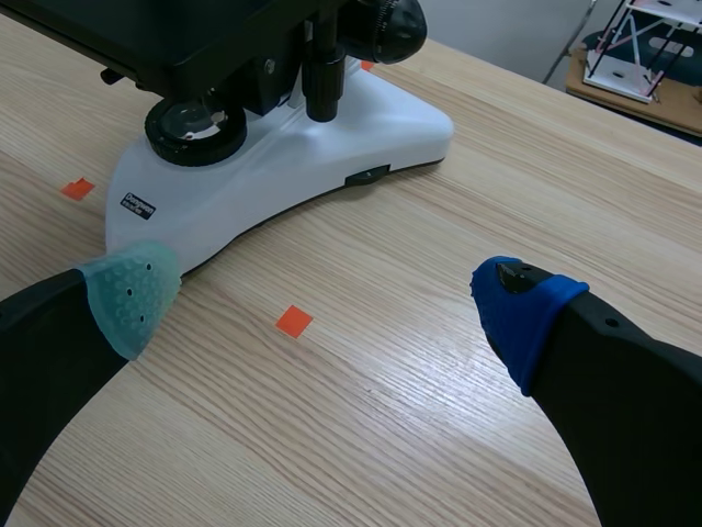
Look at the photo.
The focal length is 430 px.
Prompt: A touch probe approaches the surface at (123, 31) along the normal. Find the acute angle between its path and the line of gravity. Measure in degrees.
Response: 4

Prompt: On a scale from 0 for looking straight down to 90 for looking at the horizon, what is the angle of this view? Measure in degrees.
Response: 32

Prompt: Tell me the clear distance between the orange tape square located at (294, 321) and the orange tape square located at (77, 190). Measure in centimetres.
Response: 19.4

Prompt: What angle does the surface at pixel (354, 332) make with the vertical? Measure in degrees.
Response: 90

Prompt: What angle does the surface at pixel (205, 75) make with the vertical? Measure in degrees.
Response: 6

